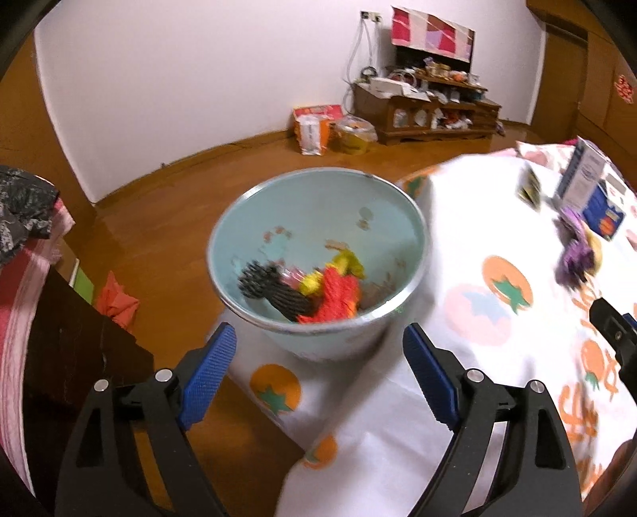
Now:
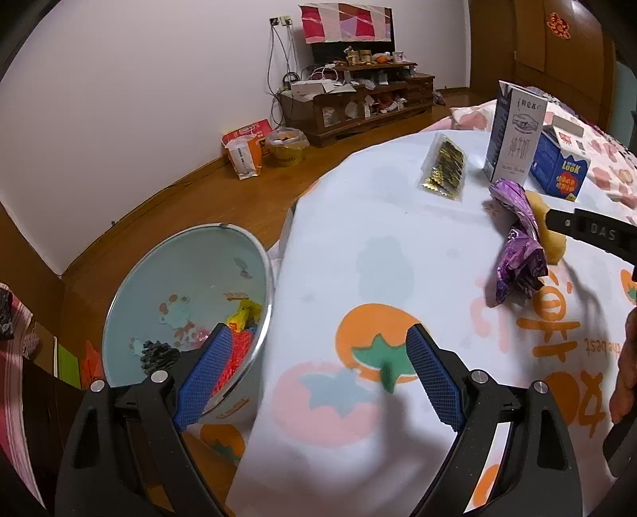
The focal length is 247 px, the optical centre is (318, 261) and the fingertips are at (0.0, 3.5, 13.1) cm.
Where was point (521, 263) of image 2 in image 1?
[579, 260]
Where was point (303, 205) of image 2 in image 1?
[438, 181]
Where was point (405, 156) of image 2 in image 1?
[505, 170]
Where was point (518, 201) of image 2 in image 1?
[577, 224]
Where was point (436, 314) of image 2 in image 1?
[532, 276]
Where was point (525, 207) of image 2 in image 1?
[581, 229]
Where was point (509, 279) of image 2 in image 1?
[570, 269]
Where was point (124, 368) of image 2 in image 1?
[225, 282]
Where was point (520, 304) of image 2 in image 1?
[573, 289]
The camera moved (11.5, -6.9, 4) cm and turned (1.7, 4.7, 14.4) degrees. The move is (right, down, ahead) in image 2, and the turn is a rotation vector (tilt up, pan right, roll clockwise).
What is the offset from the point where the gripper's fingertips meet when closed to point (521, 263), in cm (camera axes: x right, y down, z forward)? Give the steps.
Match in image 1: (579, 260)
Lens distortion: too large to triangulate
Depth ≈ 13.0 cm
Right of the camera ≈ 14.3 cm
Down from the camera ≈ 0.1 cm
Offset = (right, down, depth) − fingertips = (14.3, 0.1, 13.0) − (0.0, 3.5, 13.1) = (14.3, -3.4, -0.1) cm
Would the fingertips close on that exact spot? no
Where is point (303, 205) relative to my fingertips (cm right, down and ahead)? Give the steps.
Match in image 1: (438, 181)
Lens distortion: too large to triangulate
Depth ≈ 25.0 cm
Right of the camera ≈ -1.6 cm
Down from the camera ≈ -5.8 cm
Offset = (right, down, depth) − fingertips = (-1.6, -5.8, 25.0) − (0.0, 3.5, 13.1) = (-1.6, -9.3, 11.9) cm
Would the fingertips close on that exact spot? no
